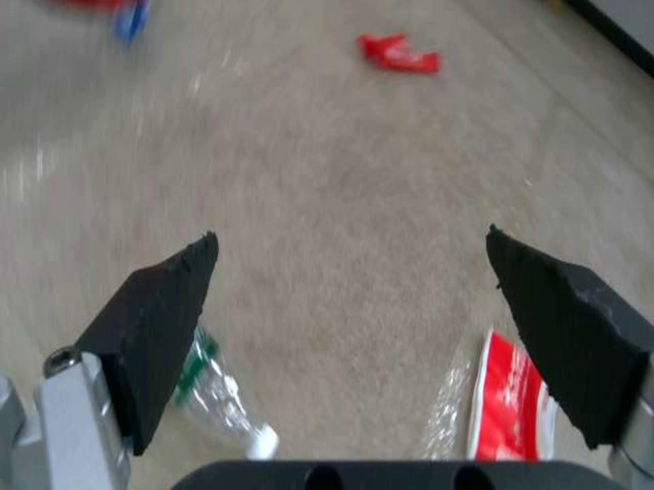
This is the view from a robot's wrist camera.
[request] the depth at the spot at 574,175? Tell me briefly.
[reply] 33.4 inches from the camera.
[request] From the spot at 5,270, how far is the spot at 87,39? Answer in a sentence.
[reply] That's roughly 11.8 inches.
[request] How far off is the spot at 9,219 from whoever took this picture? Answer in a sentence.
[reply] I'd say 14.4 inches.
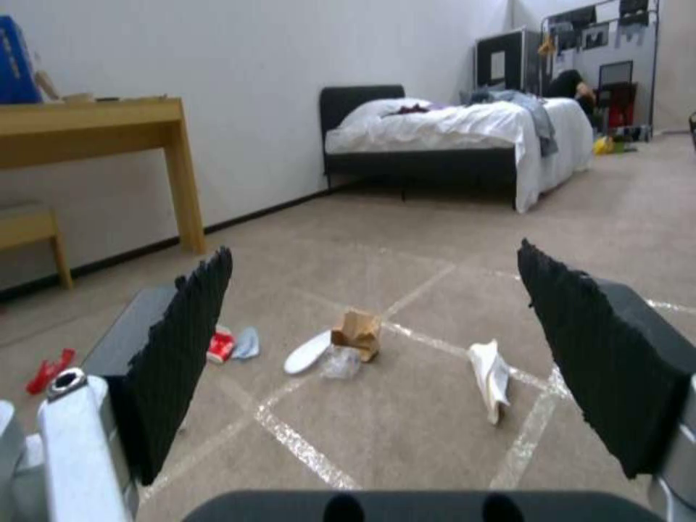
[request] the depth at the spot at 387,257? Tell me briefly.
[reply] 77.7 inches from the camera.
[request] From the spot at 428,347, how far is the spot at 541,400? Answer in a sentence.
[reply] That's roughly 14.0 inches.
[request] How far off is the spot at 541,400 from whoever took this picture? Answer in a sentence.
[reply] I'd say 35.8 inches.
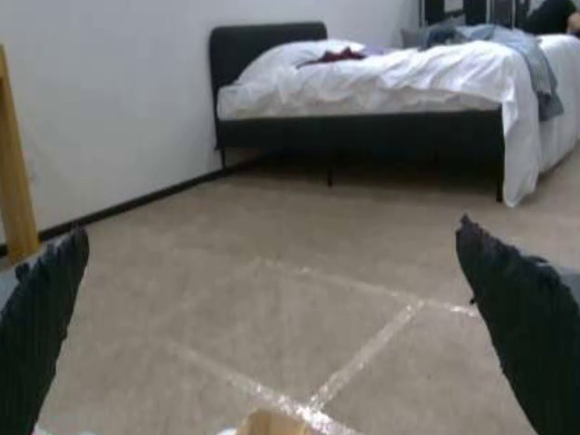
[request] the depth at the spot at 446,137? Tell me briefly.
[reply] 94.7 inches from the camera.
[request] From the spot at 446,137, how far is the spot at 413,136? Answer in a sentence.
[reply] That's roughly 6.7 inches.
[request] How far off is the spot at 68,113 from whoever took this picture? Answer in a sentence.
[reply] I'd say 99.4 inches.
